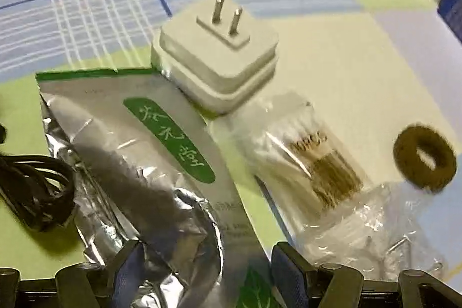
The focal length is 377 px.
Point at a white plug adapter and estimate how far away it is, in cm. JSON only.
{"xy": [218, 64], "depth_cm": 19.1}
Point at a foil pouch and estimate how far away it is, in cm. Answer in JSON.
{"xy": [168, 194], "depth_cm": 13.6}
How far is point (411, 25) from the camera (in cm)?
29.2
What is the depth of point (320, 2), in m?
0.274
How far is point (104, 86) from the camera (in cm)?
17.5
